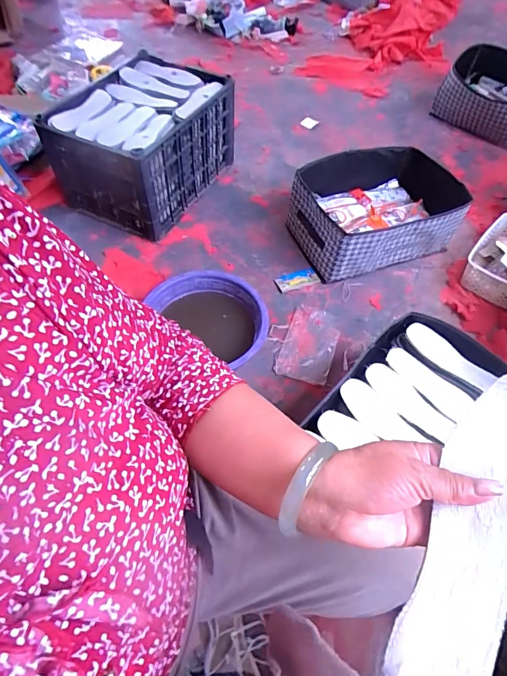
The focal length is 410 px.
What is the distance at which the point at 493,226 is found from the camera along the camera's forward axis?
3.882ft

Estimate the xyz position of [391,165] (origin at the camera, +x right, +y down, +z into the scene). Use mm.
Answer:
(413, -515, 1219)

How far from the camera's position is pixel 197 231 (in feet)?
4.21

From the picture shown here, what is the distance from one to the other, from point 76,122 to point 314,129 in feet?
3.07

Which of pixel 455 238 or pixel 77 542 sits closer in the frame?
pixel 77 542

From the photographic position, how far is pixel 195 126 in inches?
47.62

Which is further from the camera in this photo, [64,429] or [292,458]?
[292,458]

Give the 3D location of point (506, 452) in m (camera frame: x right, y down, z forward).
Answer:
(0.181, 0.082, 0.291)

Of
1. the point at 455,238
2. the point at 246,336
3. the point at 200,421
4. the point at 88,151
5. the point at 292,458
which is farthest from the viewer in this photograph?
the point at 455,238

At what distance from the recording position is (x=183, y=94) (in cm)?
131.0

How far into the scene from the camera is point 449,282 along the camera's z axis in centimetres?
115.4

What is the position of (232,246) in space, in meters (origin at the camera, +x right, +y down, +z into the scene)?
(-0.063, -0.279, 1.237)

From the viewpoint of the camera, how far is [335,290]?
1.15 meters

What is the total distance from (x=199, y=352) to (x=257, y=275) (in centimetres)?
81.9

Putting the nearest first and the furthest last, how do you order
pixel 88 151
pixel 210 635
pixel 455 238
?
1. pixel 210 635
2. pixel 88 151
3. pixel 455 238

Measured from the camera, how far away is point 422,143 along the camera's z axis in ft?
5.25

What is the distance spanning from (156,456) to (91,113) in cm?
132.5

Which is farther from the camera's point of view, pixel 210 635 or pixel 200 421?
pixel 210 635

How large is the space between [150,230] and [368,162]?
26.93 inches

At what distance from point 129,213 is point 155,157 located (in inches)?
7.98

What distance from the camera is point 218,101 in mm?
1272

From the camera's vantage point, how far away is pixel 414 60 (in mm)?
1976

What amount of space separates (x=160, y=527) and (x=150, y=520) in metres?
0.01
